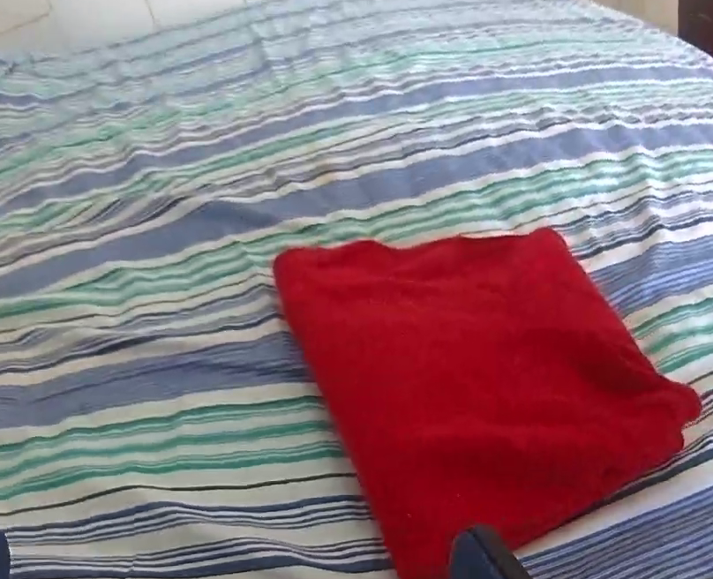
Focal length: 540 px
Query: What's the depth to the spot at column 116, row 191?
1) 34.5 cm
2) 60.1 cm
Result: 2)
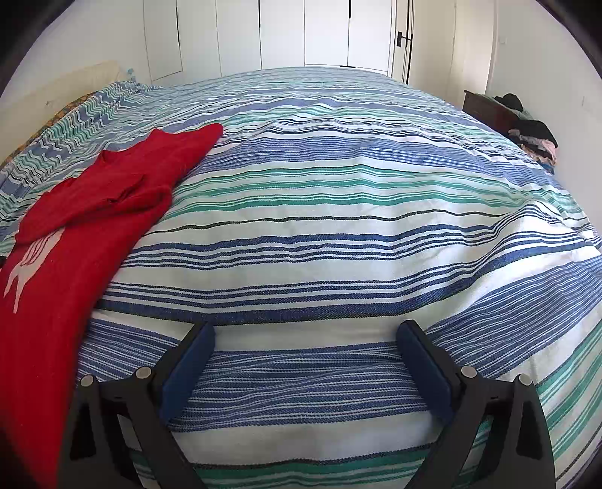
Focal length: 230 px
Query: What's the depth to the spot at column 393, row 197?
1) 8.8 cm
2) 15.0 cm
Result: 2)
